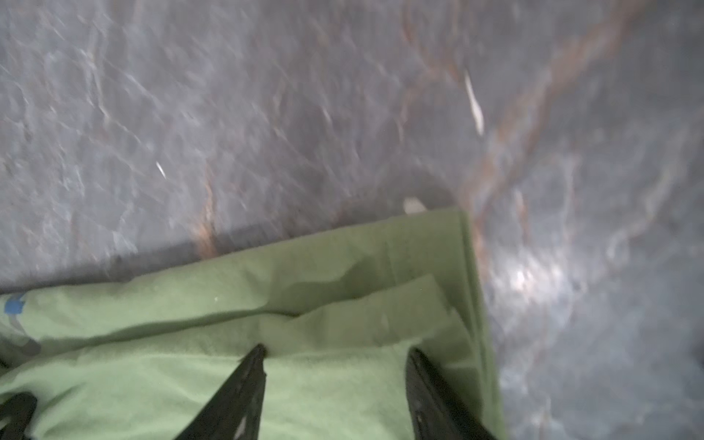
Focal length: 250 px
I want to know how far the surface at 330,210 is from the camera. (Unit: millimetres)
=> Approx. 93 mm
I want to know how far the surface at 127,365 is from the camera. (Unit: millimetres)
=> Approx. 139 mm
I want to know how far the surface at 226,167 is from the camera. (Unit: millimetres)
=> Approx. 102 mm
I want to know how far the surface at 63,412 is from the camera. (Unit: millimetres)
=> Approx. 175 mm
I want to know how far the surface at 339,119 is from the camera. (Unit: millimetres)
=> Approx. 84 mm
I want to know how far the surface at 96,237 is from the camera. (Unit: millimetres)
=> Approx. 141 mm
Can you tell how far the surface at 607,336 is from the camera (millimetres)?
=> Approx. 76 mm
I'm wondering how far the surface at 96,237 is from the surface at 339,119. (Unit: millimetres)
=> Approx. 157 mm
